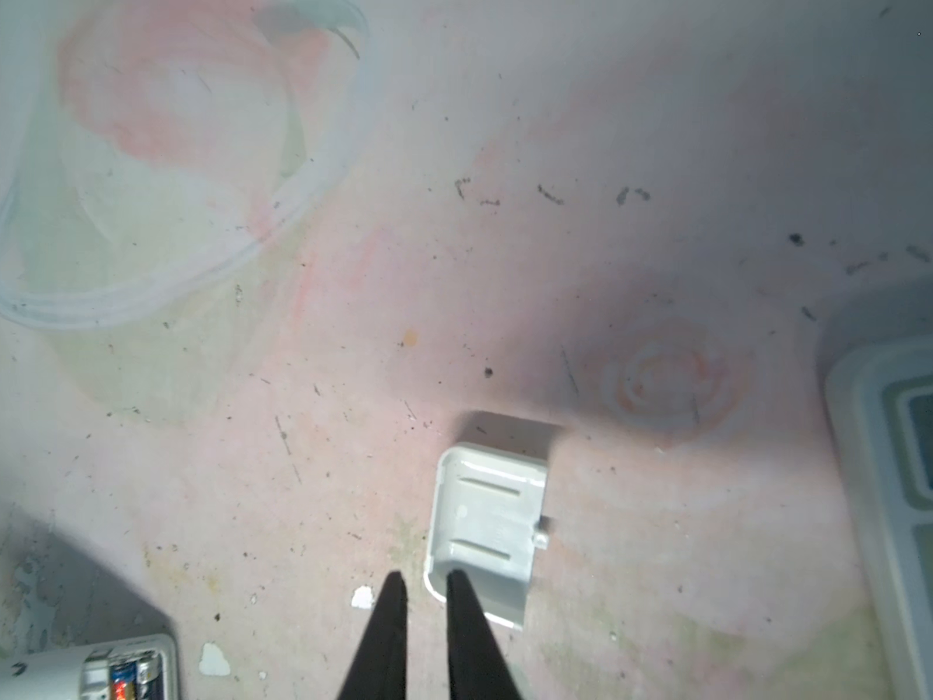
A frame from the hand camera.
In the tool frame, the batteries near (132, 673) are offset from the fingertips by 147 mm left, 134 mm down and 54 mm forward.
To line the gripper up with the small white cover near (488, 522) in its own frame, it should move 26 mm right and 24 mm down.
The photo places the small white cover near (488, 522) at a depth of 143 mm.
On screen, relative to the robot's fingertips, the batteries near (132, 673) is lower.
